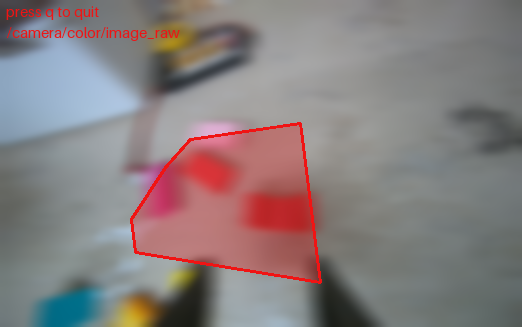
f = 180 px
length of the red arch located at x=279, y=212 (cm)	6.0
